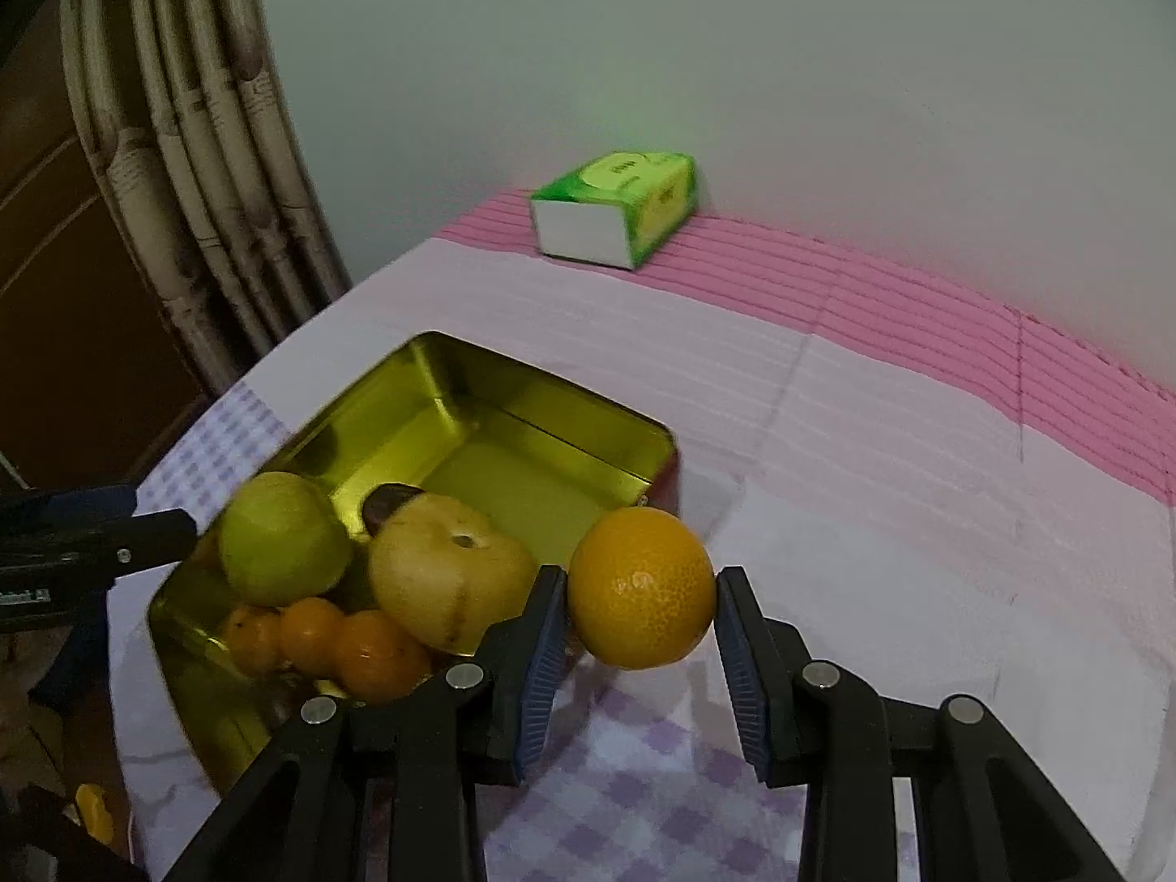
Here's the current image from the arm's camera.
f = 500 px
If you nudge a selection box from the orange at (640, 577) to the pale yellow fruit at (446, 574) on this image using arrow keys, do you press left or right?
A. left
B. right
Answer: A
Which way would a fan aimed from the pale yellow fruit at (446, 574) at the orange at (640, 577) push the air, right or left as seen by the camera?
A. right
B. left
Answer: A
